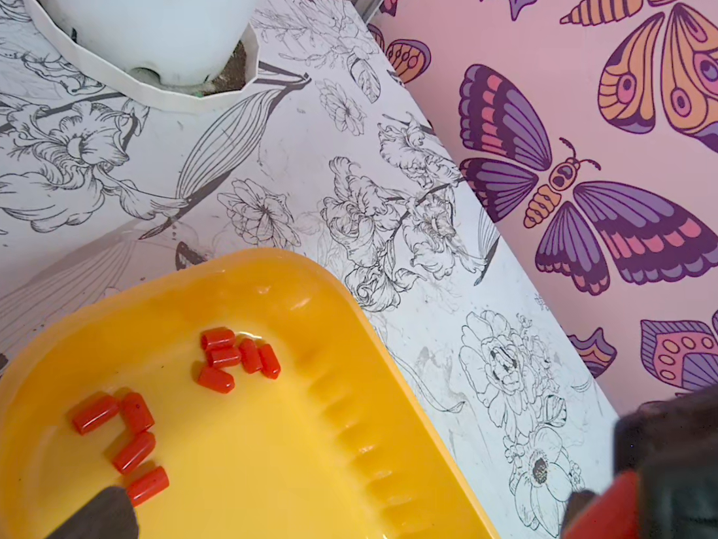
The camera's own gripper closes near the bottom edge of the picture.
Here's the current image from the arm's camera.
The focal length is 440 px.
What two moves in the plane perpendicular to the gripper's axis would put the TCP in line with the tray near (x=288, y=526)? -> left by 3.2 cm, down by 12.5 cm
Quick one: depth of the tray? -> 22.6 cm
